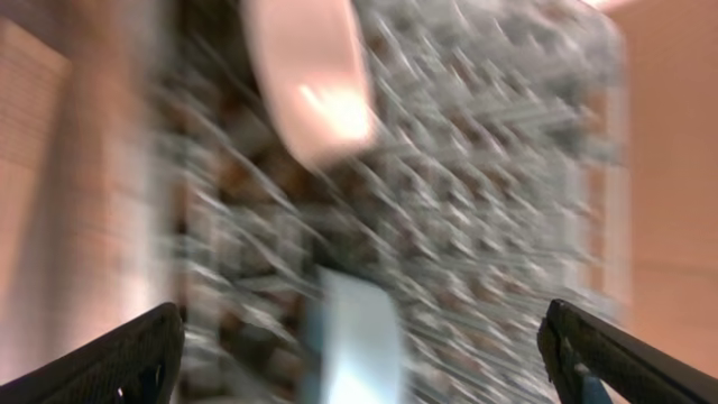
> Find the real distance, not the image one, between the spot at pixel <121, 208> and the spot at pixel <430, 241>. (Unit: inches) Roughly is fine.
11 inches.
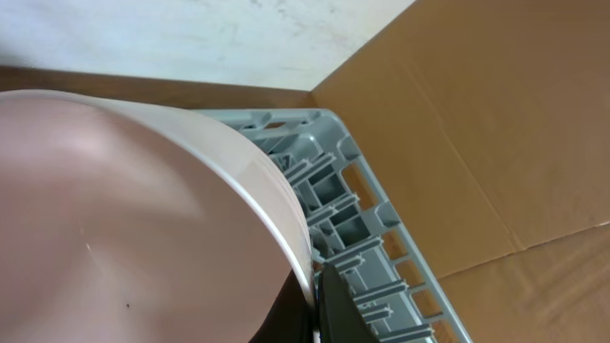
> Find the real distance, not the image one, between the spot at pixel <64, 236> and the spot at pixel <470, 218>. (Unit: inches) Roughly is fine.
21 inches.
